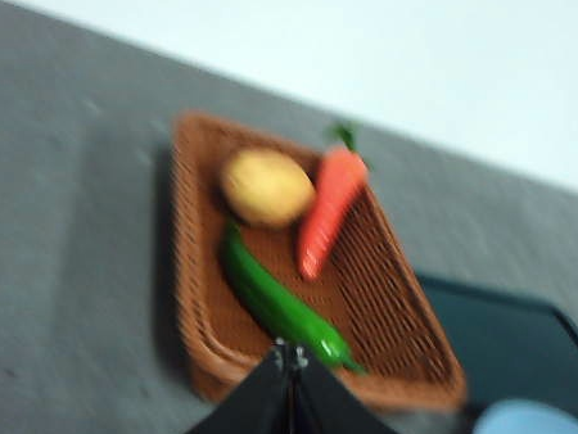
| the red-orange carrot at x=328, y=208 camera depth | 20.2 in |
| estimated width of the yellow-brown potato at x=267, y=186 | 3.1 in |
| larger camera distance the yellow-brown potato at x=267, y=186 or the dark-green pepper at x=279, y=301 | the yellow-brown potato |
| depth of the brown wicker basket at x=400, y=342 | 17.0 in |
